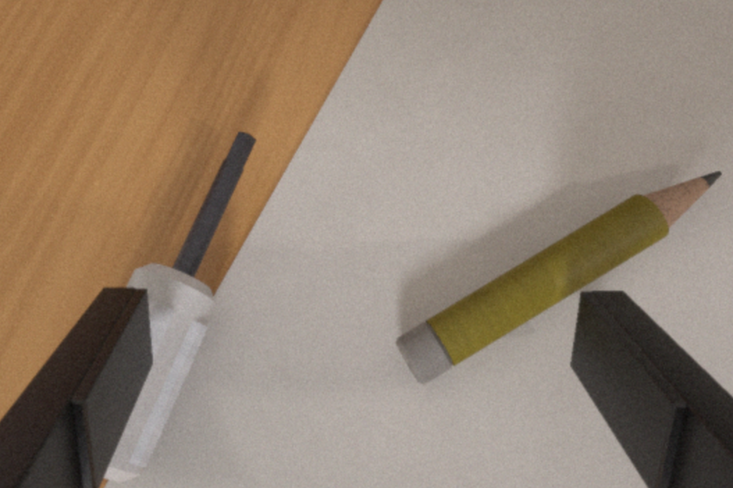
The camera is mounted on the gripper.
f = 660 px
The straight-line distance between the gripper tips and the screwdriver at pixel (175,319) is 5 cm.
The gripper is lined up with the marker at pixel (545,278) once it moves 5 cm right and 0 cm up.
Moving straight along its axis, the tool tip reaches the level of the surface at (342,266) after 4 cm.
Taken left-right from the claw, the surface at (566,352) is located 5 cm right.
From the wrist cam's viewpoint, getting the tool on the surface at (566,352) means going down.
